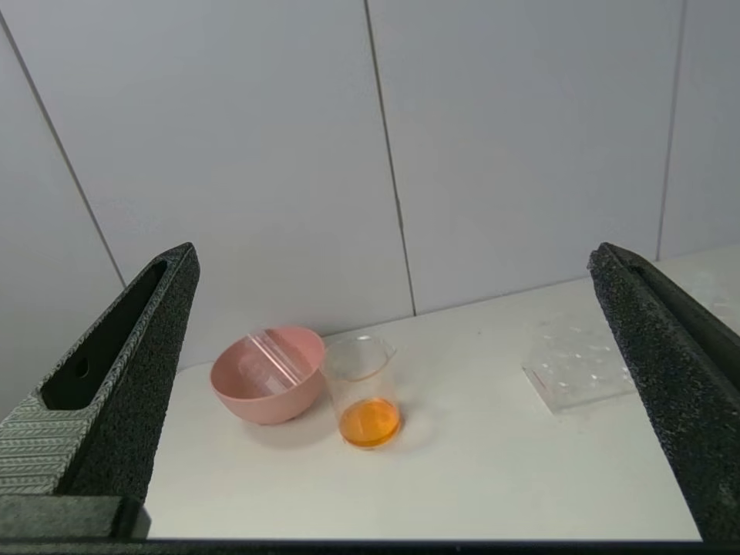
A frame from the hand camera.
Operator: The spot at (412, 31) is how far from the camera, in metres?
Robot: That's 0.595 meters.
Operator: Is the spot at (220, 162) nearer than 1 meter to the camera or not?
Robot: yes
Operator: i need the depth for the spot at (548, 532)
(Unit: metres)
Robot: Roughly 0.448 meters from the viewpoint.
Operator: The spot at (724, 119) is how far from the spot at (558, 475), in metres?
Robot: About 0.560 meters, straight-line.
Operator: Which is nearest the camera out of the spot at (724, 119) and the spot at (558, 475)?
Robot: It's the spot at (558, 475).
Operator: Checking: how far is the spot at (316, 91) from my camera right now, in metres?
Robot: The camera is 0.612 meters from the spot at (316, 91).
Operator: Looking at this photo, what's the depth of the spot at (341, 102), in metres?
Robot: It's about 0.623 meters away.
